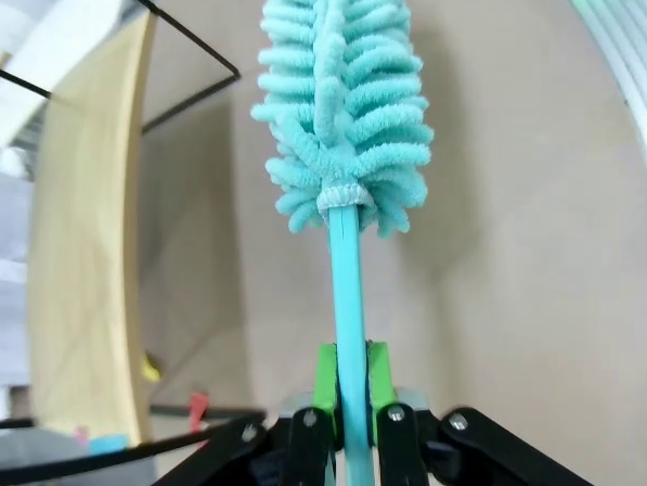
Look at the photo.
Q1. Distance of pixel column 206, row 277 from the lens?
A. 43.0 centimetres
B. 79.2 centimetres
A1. A

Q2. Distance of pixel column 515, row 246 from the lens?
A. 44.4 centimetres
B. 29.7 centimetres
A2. B

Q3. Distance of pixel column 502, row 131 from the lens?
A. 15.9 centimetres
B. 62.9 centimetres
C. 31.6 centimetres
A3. C

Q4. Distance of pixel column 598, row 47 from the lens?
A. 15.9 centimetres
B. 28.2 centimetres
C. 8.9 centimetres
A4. B

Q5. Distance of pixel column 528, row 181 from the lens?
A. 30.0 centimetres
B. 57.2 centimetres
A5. A

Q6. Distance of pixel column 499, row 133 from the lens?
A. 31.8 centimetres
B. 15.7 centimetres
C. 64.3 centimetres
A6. A

